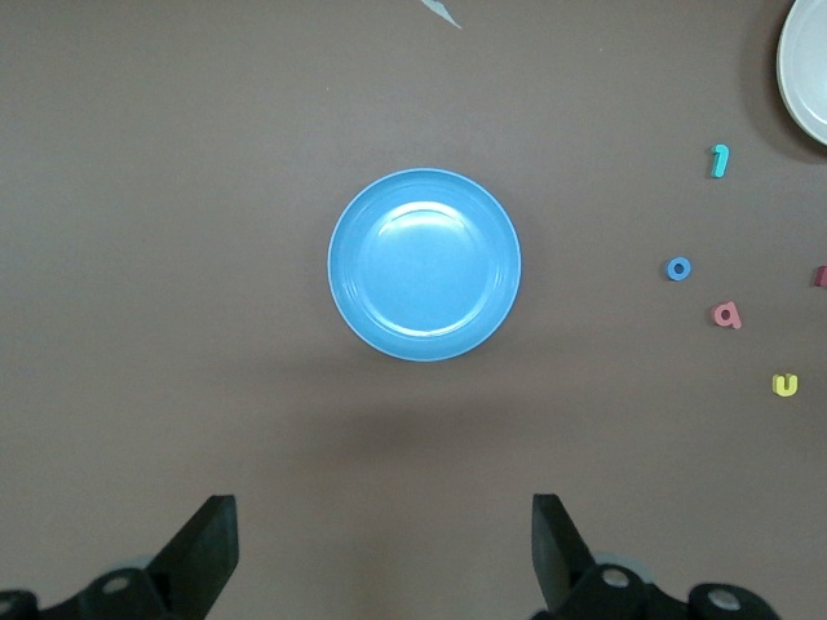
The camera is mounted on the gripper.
1. How far left or right should I steer the arm to line up with the blue plate located at 423,257?
Right: 1.5 cm.
2. 25 cm forward along the gripper axis — would that still leave it short of the blue plate located at 423,257?
[a] No
[b] Yes
b
